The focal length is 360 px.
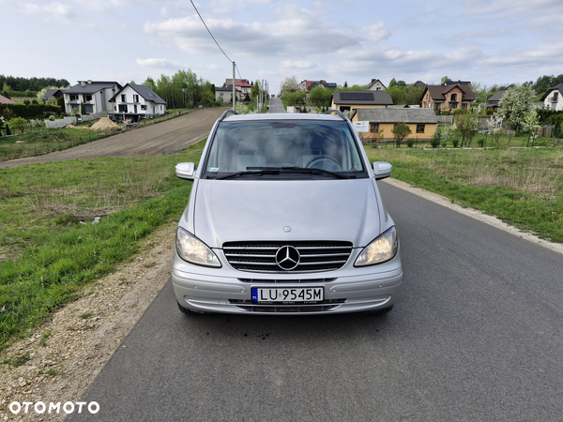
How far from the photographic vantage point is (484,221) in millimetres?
7781

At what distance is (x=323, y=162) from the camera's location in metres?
4.11

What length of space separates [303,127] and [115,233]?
402 centimetres

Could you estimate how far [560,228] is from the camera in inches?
272

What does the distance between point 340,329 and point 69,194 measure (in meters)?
10.1

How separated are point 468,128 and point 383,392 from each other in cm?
4927

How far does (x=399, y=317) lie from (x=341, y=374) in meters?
1.13

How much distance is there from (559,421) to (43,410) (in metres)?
3.33

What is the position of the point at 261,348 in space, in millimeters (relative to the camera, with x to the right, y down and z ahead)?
(-173, 1179, 3092)

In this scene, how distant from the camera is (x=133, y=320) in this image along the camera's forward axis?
3602mm

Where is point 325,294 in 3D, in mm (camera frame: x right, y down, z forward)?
(355, 683, 2934)

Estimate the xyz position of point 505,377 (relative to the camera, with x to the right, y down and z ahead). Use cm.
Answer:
(167, 124, 269)

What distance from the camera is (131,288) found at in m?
4.35

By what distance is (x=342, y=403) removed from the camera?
243cm

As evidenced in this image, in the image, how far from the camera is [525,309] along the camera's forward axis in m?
3.77

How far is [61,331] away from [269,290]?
2088 millimetres

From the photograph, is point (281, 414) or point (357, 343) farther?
point (357, 343)

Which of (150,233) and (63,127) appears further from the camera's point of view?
(63,127)

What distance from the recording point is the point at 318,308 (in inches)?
118

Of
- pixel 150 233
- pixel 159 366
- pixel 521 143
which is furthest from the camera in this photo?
pixel 521 143

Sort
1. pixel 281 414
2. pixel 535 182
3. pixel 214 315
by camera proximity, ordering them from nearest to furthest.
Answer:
pixel 281 414
pixel 214 315
pixel 535 182

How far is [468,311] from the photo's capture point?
3.73m
